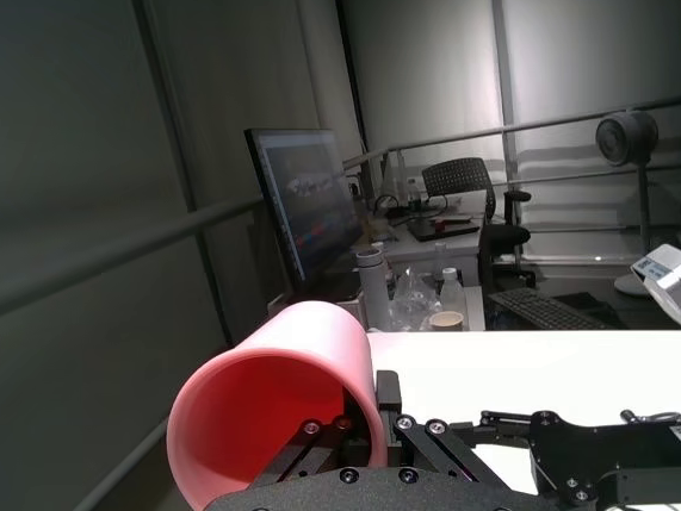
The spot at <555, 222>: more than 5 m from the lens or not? nope
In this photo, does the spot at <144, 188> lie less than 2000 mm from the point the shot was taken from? yep
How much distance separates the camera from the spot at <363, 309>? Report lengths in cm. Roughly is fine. ~119 cm
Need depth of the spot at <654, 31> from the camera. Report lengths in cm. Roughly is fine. ~234 cm
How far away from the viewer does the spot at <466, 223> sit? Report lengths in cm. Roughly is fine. ~171 cm
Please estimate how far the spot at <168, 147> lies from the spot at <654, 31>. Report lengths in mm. ~2481 mm
